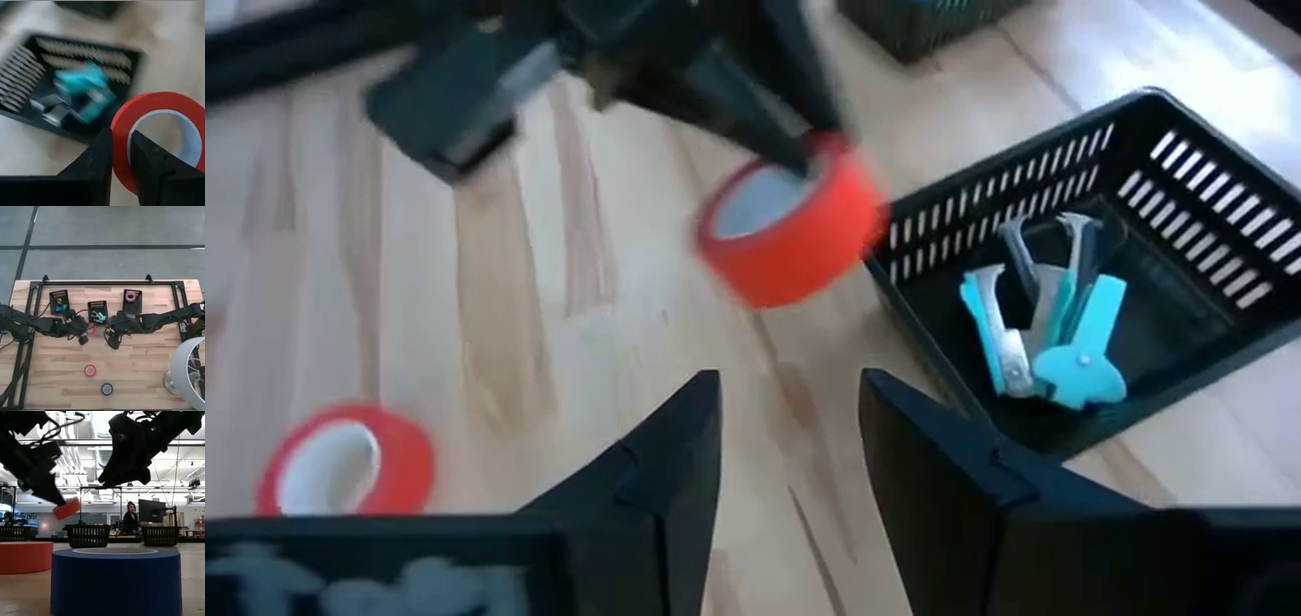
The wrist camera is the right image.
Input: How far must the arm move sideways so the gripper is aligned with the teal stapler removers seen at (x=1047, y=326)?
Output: 107 millimetres to the right.
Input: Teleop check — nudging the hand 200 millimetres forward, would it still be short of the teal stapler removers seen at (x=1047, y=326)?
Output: No.
